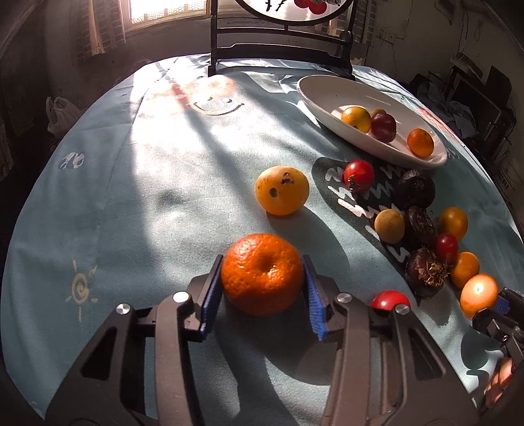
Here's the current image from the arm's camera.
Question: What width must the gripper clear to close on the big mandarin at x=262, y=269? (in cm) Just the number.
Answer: 4.3

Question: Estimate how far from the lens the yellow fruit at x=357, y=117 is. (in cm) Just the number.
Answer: 19.6

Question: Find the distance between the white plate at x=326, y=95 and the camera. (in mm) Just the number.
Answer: 296

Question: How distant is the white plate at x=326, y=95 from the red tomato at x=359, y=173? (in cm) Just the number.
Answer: 21.2

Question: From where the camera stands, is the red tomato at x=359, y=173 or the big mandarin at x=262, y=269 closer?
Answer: big mandarin

